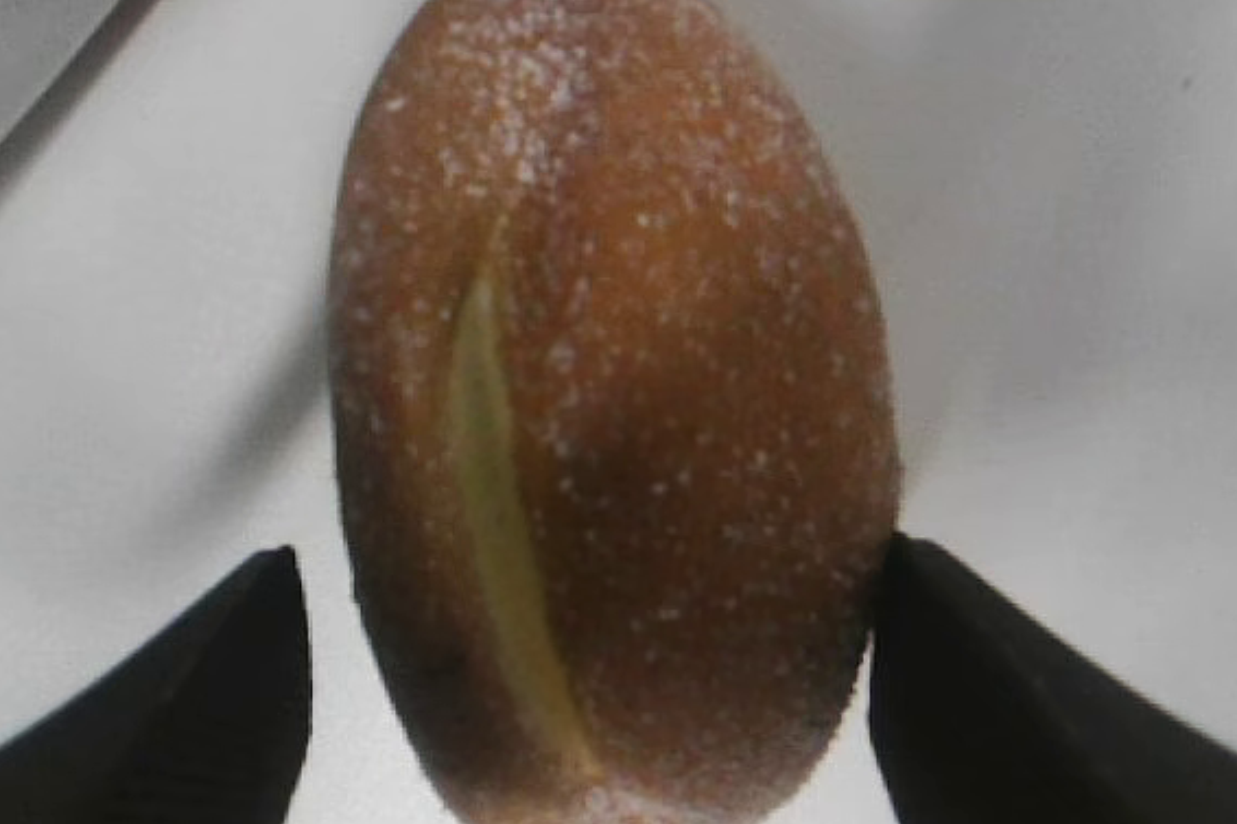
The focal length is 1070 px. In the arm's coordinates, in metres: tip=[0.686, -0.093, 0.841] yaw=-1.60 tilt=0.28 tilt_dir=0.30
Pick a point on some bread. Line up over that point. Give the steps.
Bread: pixel (615, 403)
Going straight down, the gripper lands at: (586, 619)
Error right in the picture ≈ 0.003 m
Error up in the picture ≈ 0.027 m
Picture right, in the arm's axes = (cos(yaw), sin(yaw)) = (cos(-1.60), sin(-1.60)) = (-0.029, -1.000)
Picture up, in the arm's axes = (-sin(yaw), cos(yaw)) = (1.000, -0.029)
Move = error right × picture right + error up × picture up = 0.003 × (-0.029, -1.000) + 0.027 × (1.000, -0.029) = (0.027, -0.004) m
New position = tip + move = (0.686, -0.093) + (0.027, -0.004) = (0.713, -0.097) m
Distance to move = √(0.027² + (-0.004)²) = 0.027 m
Lined up before the move (within 0.02 m)? 0.027 ≥ 0.02, so no
